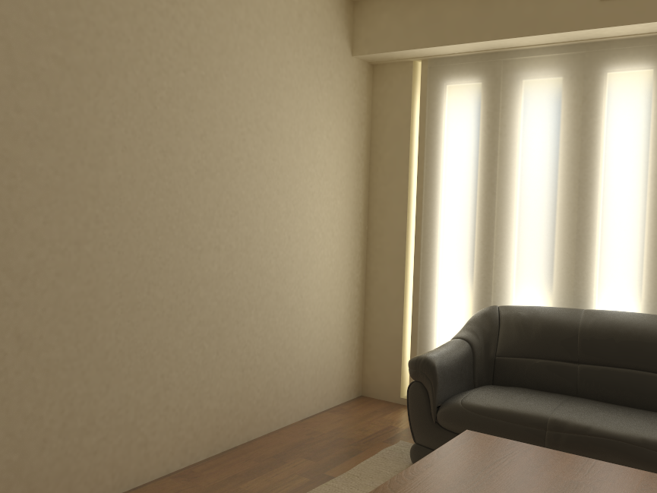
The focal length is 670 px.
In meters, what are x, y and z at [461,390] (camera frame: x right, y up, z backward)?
(0.80, -0.86, -4.07)

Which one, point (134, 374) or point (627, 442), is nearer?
point (627, 442)

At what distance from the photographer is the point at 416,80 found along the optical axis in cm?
506

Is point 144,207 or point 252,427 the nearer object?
point 144,207

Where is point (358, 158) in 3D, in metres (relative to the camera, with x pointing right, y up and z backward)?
(0.23, 0.67, -5.10)

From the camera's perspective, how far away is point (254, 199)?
416 cm

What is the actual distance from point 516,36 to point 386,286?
6.69ft

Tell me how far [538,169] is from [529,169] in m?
0.06

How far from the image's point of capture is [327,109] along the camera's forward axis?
4738 mm

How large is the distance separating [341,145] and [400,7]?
105 centimetres

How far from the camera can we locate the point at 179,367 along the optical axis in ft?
12.3

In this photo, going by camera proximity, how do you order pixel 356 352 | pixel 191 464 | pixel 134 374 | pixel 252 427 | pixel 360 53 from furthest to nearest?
pixel 356 352
pixel 360 53
pixel 252 427
pixel 191 464
pixel 134 374

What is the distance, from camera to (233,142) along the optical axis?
3976 millimetres

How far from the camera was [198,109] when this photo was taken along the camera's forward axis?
147 inches

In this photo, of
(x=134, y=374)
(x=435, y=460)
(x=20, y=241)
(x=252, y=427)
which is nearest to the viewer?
(x=435, y=460)

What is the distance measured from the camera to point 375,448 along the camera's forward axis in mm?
4210

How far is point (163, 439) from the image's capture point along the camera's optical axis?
369cm

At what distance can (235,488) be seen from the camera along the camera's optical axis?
11.7ft

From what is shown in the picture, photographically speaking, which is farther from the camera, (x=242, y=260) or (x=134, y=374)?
(x=242, y=260)

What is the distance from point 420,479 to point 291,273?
2162 millimetres

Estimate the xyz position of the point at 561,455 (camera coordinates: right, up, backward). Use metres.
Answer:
(0.98, -0.88, -2.85)

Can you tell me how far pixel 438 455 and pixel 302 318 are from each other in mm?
1984

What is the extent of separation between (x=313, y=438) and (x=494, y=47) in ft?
9.37
